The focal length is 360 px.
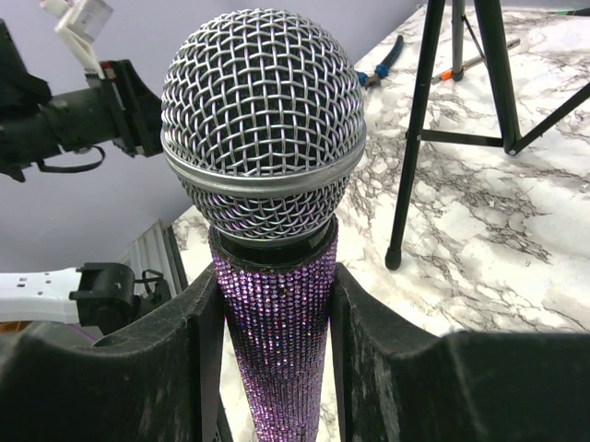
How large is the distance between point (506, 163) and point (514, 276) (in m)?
0.151

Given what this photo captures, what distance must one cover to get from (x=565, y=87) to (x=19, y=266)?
38.99 inches

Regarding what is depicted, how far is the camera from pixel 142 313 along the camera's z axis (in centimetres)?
53.8

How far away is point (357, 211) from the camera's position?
51.1cm

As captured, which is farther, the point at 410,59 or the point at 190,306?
the point at 410,59

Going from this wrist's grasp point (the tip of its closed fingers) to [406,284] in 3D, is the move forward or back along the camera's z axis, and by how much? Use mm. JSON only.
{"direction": "forward", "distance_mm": 257}

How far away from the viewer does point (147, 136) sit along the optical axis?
0.390 m

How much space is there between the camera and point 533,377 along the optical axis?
0.033 m

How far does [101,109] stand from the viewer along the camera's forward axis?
0.368m

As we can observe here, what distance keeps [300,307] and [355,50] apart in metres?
0.788

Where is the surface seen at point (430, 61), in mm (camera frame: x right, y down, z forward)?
(110, -136, 299)

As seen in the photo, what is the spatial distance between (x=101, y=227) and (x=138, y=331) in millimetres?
785

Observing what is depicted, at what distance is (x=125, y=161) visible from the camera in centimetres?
71.0

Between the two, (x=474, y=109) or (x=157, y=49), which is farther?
(x=157, y=49)

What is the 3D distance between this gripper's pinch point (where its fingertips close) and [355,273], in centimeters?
31.3

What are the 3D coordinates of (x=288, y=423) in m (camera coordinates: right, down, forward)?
(-0.004, 0.091, 0.164)

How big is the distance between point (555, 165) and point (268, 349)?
0.415 meters

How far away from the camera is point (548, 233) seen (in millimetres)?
356

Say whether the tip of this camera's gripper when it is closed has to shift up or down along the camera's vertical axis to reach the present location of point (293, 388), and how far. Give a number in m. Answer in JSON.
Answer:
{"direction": "down", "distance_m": 0.048}

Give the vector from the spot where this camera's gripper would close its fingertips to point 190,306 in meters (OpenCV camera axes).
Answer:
(-0.023, 0.002, -0.053)

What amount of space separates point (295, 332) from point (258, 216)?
0.048 m

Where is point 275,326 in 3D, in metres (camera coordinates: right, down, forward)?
(-0.007, 0.031, 0.110)

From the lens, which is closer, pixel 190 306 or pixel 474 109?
pixel 190 306

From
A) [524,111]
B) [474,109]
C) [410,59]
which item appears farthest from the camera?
[410,59]

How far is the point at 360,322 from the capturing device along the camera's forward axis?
8.1cm

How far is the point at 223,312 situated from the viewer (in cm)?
9.2

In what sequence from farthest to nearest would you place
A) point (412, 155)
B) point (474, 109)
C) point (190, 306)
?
point (474, 109), point (412, 155), point (190, 306)
